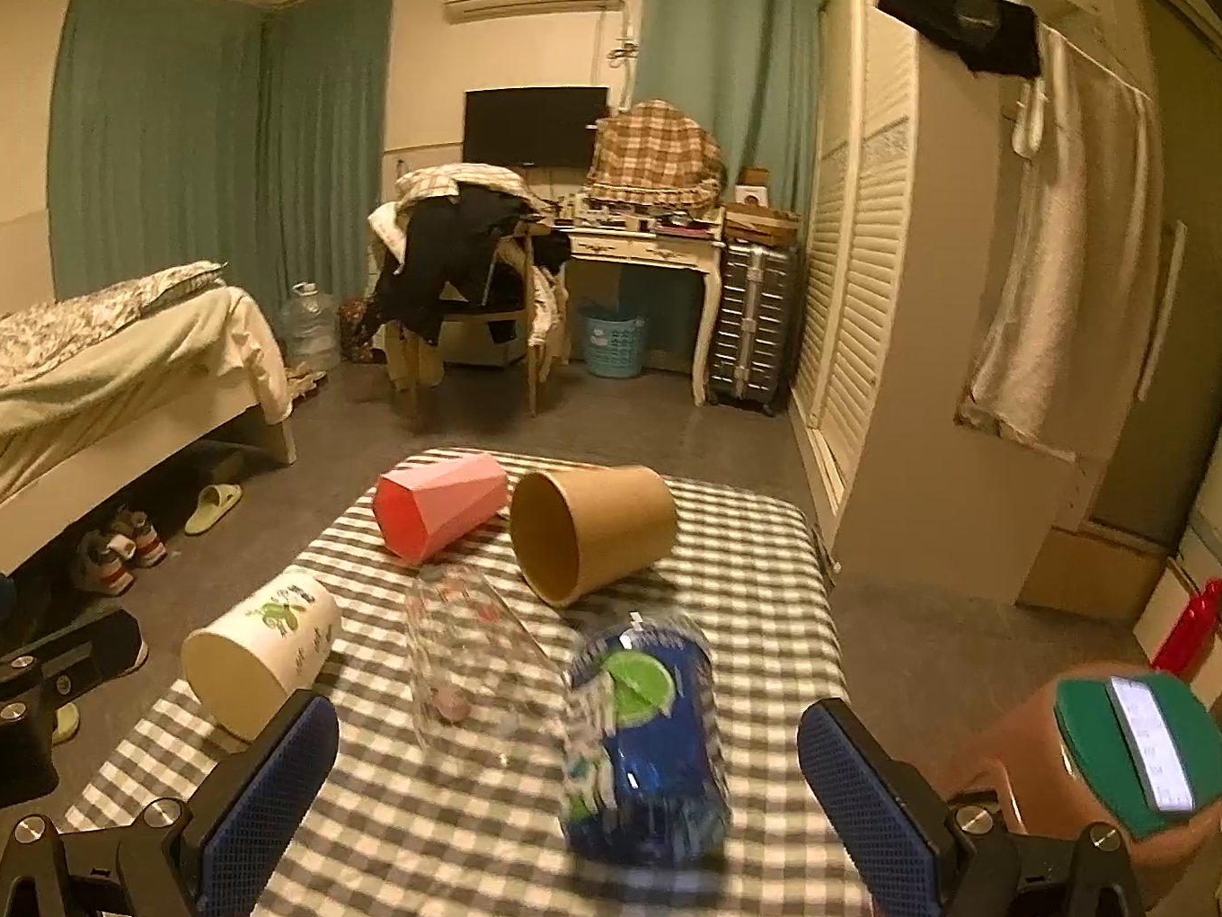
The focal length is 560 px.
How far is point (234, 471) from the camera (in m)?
1.536
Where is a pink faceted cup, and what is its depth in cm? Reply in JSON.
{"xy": [436, 503], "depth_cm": 37.3}
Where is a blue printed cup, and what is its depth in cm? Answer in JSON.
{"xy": [647, 742], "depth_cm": 19.5}
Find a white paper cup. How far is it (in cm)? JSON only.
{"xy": [261, 651], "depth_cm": 22.3}
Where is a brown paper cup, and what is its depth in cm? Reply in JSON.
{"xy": [589, 530], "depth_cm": 32.0}
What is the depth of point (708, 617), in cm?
35.5
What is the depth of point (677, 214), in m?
2.001
